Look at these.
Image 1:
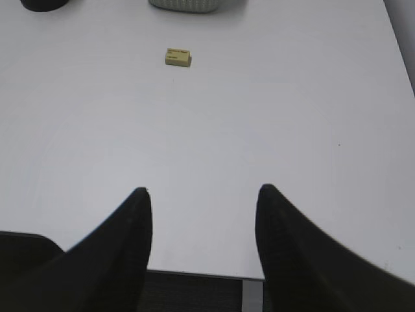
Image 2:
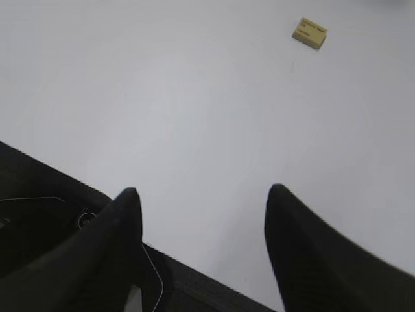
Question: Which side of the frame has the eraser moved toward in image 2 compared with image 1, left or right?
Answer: right

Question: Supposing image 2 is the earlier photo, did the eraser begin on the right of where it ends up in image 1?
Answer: yes

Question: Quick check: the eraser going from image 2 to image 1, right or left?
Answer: left

